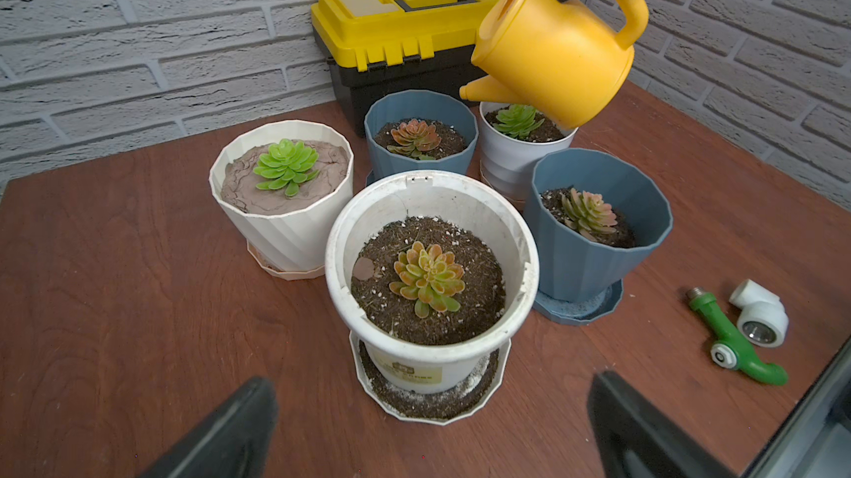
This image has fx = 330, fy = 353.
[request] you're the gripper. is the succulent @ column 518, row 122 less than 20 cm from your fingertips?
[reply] nope
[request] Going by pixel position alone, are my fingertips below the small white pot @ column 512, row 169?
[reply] Yep.
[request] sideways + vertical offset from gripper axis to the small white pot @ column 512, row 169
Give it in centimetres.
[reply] To center the small white pot @ column 512, row 169 on the tool axis, the gripper moves 10.3 cm to the right and 8.2 cm down.
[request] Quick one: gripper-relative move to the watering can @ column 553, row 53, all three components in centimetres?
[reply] Go 10.0 cm to the right, 6.2 cm up and 23.7 cm forward.
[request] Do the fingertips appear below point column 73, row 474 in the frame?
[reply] Nope.
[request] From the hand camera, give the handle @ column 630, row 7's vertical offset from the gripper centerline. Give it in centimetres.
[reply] Just 9.4 cm up.
